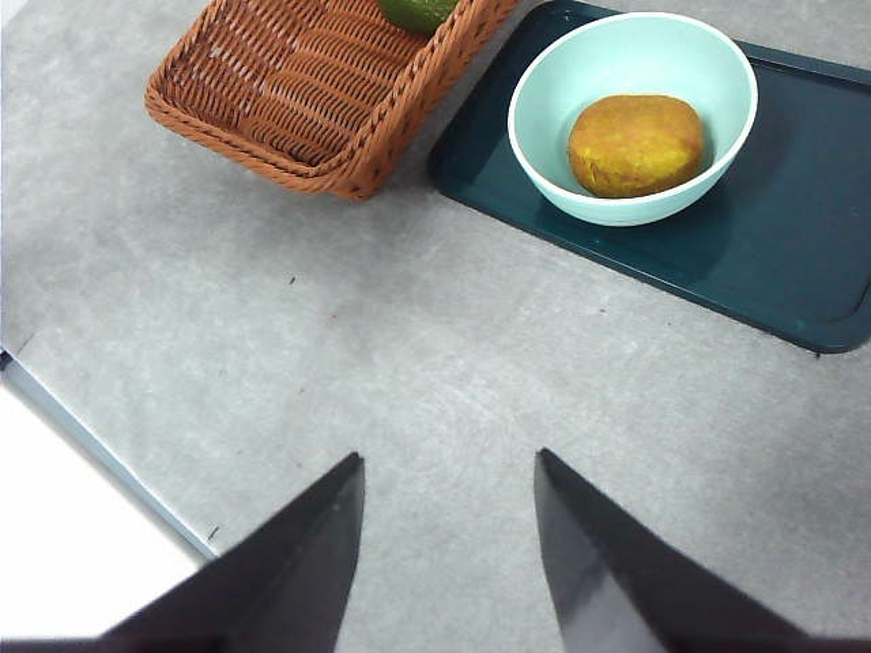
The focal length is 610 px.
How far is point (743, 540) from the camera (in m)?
0.28
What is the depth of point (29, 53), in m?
0.59
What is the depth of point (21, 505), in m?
0.39
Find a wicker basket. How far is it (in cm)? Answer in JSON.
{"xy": [313, 95], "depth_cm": 45.0}
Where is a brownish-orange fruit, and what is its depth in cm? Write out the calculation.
Location: (634, 143)
Endpoints: (568, 146), (702, 146)
Span in the image = 702 − 568 = 134 px
Real span ≈ 6.7 cm
Distance = focal length × real span ÷ span in the image = 610 × 6.7 ÷ 134 = 30.5 cm
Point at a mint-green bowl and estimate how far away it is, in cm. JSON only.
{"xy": [546, 148], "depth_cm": 34.7}
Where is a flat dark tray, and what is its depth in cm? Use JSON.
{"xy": [788, 257], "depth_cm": 31.5}
